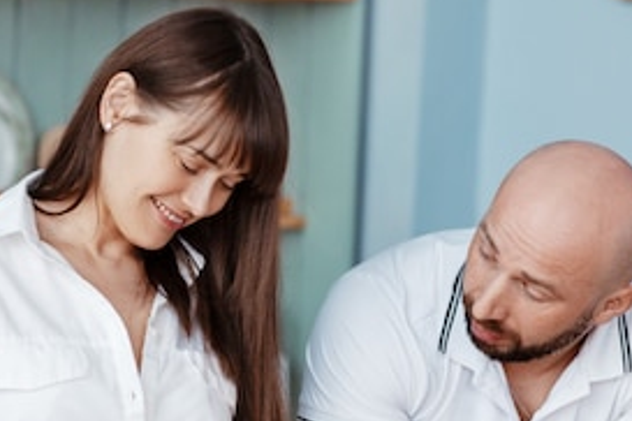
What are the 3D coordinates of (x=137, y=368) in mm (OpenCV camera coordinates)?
(-201, 179, 2602)

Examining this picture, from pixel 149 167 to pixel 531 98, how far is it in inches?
95.9

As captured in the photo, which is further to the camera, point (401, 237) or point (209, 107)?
point (401, 237)

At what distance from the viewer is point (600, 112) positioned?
15.6 ft

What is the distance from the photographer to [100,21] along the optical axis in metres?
4.70

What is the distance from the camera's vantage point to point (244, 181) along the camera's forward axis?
2.62 meters

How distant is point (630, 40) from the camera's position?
469 centimetres

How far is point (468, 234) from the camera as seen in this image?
300cm

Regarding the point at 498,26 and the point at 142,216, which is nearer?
the point at 142,216

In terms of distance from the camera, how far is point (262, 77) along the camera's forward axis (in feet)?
8.42

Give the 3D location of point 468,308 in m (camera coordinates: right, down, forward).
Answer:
(0.18, 0.12, 2.79)

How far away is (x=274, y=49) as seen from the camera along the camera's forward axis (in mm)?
4983

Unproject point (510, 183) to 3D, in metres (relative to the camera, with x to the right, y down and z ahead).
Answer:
(0.23, -0.03, 2.76)

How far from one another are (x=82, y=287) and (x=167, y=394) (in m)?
0.16

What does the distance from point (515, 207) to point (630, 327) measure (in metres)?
0.30

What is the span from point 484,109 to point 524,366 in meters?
2.12

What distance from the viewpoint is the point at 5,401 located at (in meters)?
2.50

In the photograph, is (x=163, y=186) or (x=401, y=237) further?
(x=401, y=237)

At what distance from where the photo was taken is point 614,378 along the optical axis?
2.90m

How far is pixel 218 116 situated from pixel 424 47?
239cm

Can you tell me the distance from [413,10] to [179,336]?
2.32 meters
